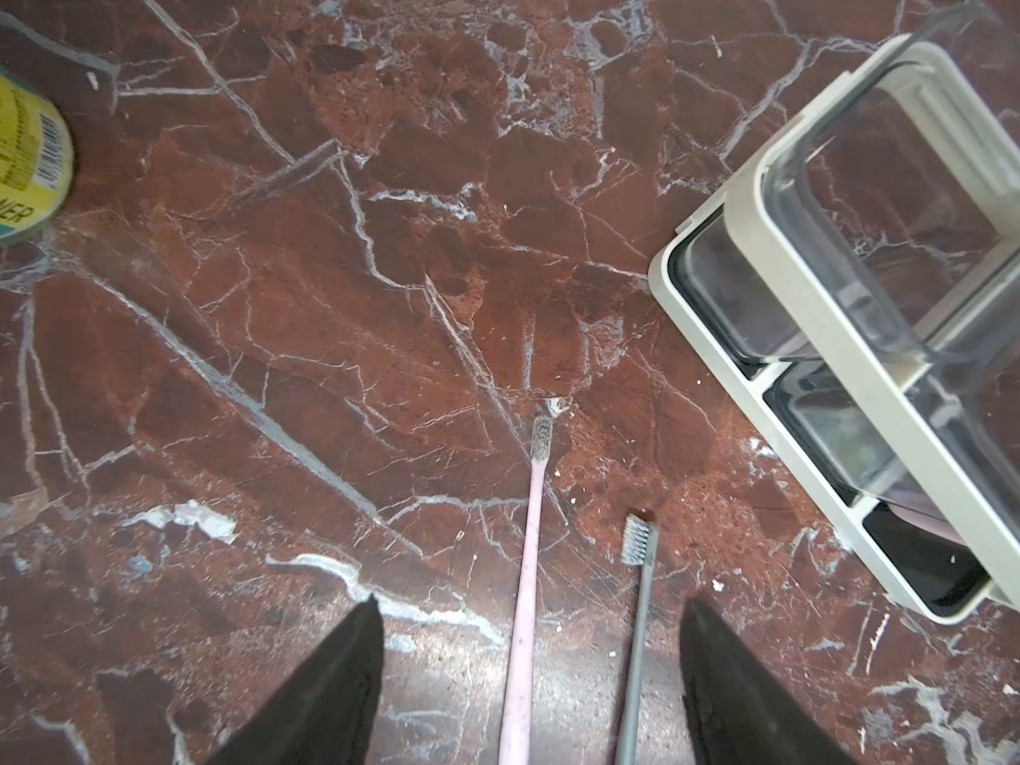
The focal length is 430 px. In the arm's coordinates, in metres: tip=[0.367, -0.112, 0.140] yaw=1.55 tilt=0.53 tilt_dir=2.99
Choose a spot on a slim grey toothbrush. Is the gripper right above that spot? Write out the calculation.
Slim grey toothbrush: pixel (639, 635)
Going straight down, the gripper lands at: (511, 498)
Offset right in the image ≈ 0.064 m
Offset up in the image ≈ -0.064 m
Image right, in the arm's axes = (cos(yaw), sin(yaw)) = (cos(1.55), sin(1.55)) = (0.021, 1.000)
Image up, in the arm's axes = (-sin(yaw), cos(yaw)) = (-1.000, 0.021)
Move = offset right × image right + offset up × image up = 0.064 × (0.021, 1.000) + (-0.064) × (-1.000, 0.021) = (0.065, 0.063) m
New position = tip + move = (0.367, -0.112) + (0.065, 0.063) = (0.432, -0.049) m
Length of the move = √(0.065² + 0.063²) = 0.091 m
Lined up (within 0.02 m)? 0.091 ≥ 0.02, so no
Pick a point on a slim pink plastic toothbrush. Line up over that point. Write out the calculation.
Slim pink plastic toothbrush: pixel (524, 596)
Going straight down, the gripper lands at: (511, 498)
Offset right in the image ≈ 0.007 m
Offset up in the image ≈ -0.045 m
Image right, in the arm's axes = (cos(yaw), sin(yaw)) = (cos(1.55), sin(1.55)) = (0.021, 1.000)
Image up, in the arm's axes = (-sin(yaw), cos(yaw)) = (-1.000, 0.021)
Move = offset right × image right + offset up × image up = 0.007 × (0.021, 1.000) + (-0.045) × (-1.000, 0.021) = (0.045, 0.006) m
New position = tip + move = (0.367, -0.112) + (0.045, 0.006) = (0.412, -0.106) m
Length of the move = √(0.045² + 0.006²) = 0.045 m
Lined up to begin with (within 0.02 m)? 0.045 ≥ 0.02, so no
